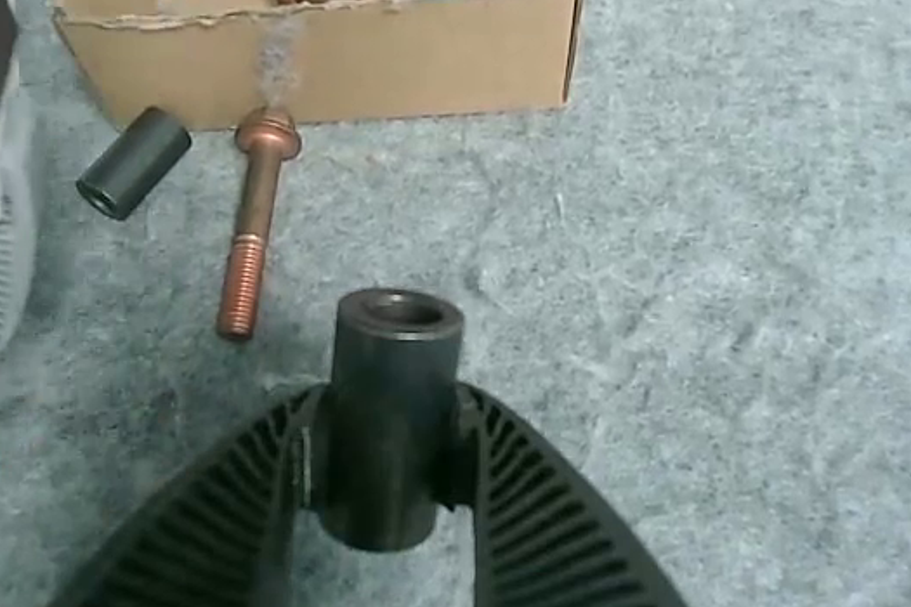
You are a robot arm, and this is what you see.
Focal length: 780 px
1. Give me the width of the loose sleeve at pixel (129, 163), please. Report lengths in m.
Around 0.018 m.
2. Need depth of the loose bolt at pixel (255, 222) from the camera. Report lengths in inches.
Around 9.1 in.
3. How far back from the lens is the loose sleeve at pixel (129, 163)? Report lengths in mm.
Around 239 mm.
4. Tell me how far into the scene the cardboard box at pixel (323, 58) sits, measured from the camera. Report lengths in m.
Around 0.235 m.
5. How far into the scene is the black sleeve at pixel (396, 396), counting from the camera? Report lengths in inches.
Around 4.2 in.
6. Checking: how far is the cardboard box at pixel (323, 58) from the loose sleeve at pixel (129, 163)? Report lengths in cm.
Around 6.8 cm.
